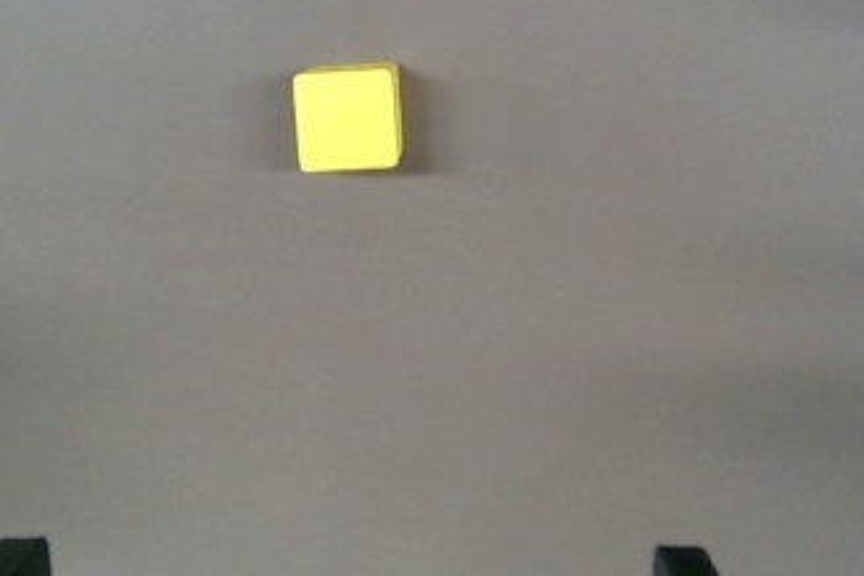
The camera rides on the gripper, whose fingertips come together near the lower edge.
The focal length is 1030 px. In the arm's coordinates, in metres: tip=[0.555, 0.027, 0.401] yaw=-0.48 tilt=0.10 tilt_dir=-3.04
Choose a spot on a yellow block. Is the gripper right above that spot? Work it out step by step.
Yellow block: pixel (350, 128)
Where the gripper would land: (466, 181)
Gap right in the image ≈ -0.056 m
Gap up in the image ≈ 0.035 m
Image right, in the arm's axes = (cos(yaw), sin(yaw)) = (cos(-0.48), sin(-0.48)) = (0.887, -0.462)
Image up, in the arm's axes = (-sin(yaw), cos(yaw)) = (0.462, 0.887)
Move = gap right · image right + gap up · image up = -0.056 · (0.887, -0.462) + 0.035 · (0.462, 0.887) = (-0.034, 0.057) m
Target = tip + move = (0.555, 0.027) + (-0.034, 0.057) = (0.521, 0.084) m
Distance to move = √((-0.034)² + 0.057²) = 0.066 m
Lined up (within 0.02 m)? 0.066 ≥ 0.02, so no
